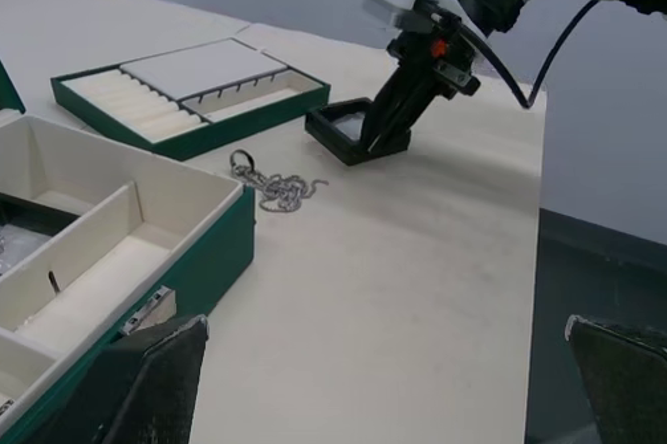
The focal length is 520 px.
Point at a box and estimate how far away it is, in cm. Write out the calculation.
Location: (179, 104)
Edge pixels: (89, 125), (309, 76)
Size in pixels = √((309 - 89)² + (125 - 76)²) = 225 px
Real size ≈ 21.7 cm
Depth = focal length · real size / size in pixels = 520 · 21.7 / 225 = 50.2 cm
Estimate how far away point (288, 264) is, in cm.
34.5
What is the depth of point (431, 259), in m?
0.365
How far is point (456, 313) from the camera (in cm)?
32.8
